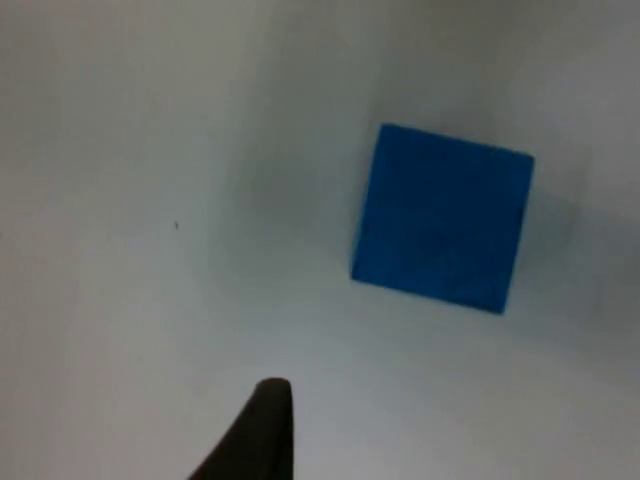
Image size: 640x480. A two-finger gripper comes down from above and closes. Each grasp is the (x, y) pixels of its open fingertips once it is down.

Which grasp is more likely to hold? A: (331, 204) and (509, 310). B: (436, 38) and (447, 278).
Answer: A

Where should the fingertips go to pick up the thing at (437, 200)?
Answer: [[329, 202], [530, 242]]

